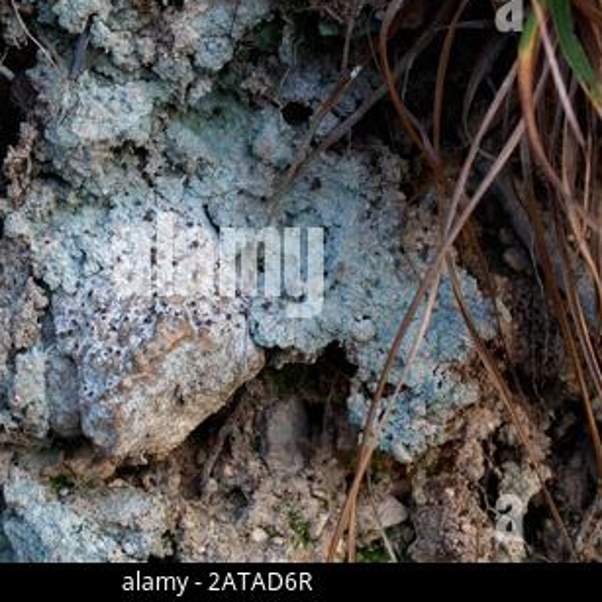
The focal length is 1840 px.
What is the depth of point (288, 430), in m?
0.619
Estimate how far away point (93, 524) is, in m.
0.590
